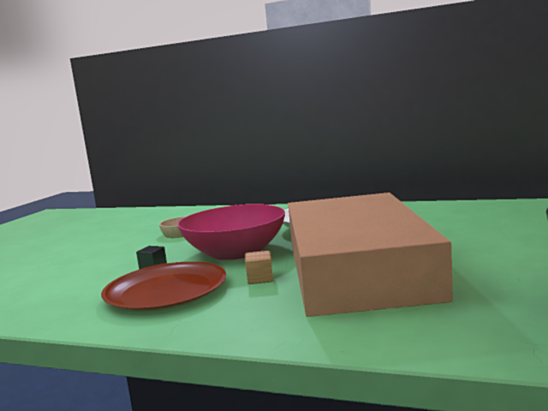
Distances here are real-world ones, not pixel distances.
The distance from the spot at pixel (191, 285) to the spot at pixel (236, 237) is 8.3 centimetres.
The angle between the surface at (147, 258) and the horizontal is 90°.
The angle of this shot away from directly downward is 78°.
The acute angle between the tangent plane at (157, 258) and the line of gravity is 0°.
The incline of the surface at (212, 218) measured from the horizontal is 64°.
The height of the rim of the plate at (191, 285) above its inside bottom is 0.9 centimetres.
